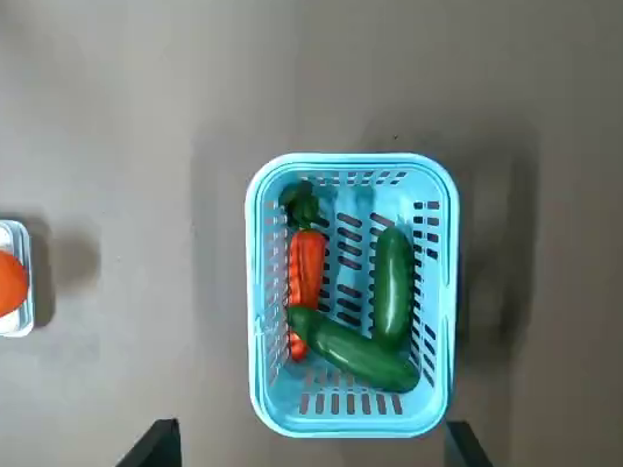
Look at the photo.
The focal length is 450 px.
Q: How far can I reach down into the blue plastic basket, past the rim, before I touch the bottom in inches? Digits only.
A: 6.0
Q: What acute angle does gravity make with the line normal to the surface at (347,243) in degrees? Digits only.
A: 2
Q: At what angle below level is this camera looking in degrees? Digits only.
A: 85
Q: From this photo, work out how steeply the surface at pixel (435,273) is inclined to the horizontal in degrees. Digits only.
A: 85
